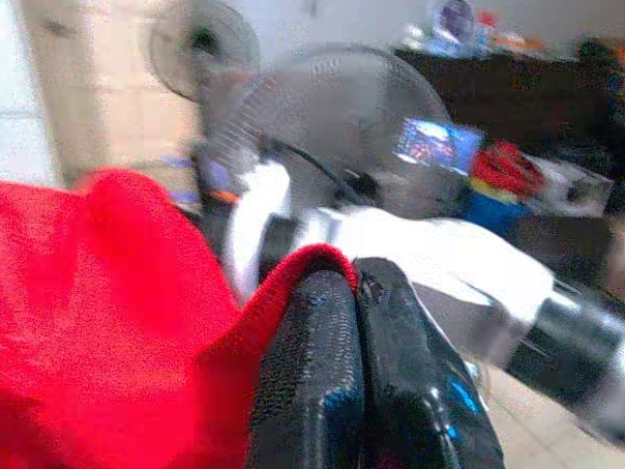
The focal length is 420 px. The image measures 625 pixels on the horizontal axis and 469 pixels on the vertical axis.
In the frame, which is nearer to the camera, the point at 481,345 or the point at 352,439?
the point at 352,439

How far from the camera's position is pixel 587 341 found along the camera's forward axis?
19.4 cm

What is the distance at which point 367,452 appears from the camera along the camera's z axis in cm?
6.1

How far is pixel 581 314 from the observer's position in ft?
0.651

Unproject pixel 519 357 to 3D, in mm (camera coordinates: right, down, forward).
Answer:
(100, 60, 202)

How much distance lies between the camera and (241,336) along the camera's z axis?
9.0cm

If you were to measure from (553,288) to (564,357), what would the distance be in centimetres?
3.3

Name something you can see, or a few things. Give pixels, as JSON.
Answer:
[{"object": "red cloth", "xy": [134, 301]}]

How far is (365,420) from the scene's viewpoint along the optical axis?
0.201 ft

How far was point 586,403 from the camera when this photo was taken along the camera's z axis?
0.656 feet

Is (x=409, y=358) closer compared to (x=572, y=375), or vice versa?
(x=409, y=358)

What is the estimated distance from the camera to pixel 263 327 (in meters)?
0.089

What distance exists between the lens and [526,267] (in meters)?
0.206

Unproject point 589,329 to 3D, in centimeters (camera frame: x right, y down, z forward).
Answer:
(13.0, 4.5, 19.6)

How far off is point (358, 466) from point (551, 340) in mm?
170

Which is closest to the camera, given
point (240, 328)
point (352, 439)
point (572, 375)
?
point (352, 439)

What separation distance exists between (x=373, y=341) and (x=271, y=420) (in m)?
0.020

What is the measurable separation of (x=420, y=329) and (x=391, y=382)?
0.012 metres
